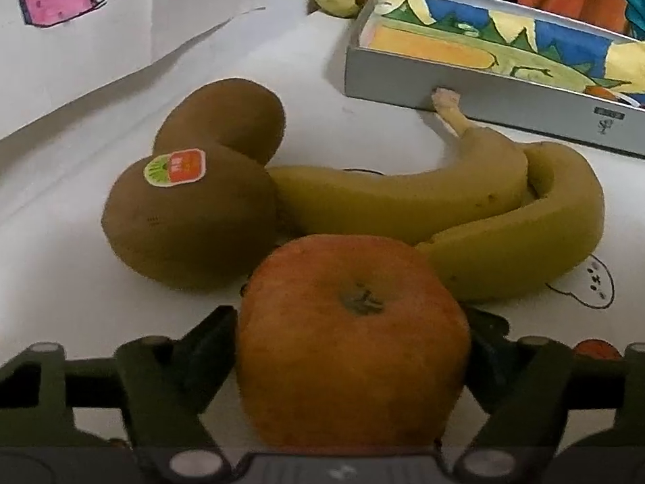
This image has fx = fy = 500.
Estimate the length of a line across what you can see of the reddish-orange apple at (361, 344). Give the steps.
Physical size ~ 5.6 cm
Endpoints: (236, 342), (470, 347)
Apparent size = sqrt((470 - 236)**2 + (347 - 342)**2) = 234 px
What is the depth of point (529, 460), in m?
0.058
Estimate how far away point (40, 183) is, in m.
0.210
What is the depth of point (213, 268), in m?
0.165
